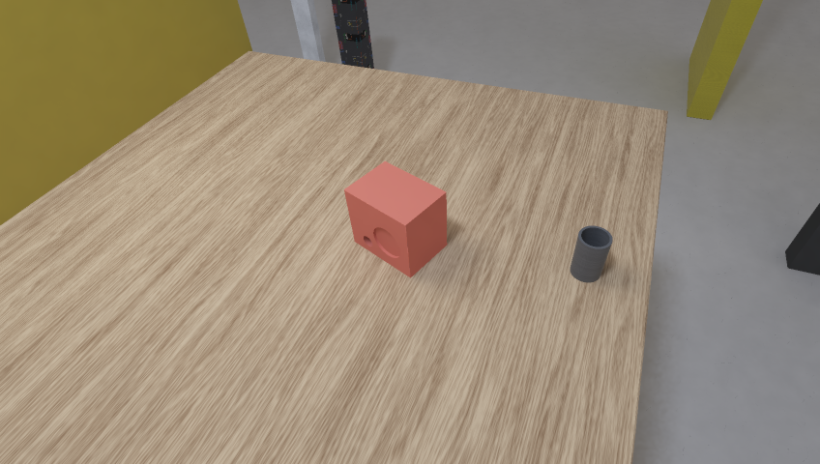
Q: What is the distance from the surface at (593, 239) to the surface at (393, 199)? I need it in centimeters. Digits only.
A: 24.5
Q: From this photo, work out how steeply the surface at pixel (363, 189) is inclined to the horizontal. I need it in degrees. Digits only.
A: 0
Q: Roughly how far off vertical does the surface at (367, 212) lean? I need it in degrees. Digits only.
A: 0
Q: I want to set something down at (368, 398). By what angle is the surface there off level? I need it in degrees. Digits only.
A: 0
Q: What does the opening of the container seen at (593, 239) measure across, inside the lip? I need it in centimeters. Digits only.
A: 3.1
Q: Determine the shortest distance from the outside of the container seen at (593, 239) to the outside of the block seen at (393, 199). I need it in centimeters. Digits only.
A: 15.8
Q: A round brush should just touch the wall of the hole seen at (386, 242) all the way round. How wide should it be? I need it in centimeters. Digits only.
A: 4.6
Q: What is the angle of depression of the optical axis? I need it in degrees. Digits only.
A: 45
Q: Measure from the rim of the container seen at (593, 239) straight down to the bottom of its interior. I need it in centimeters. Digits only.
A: 5.8
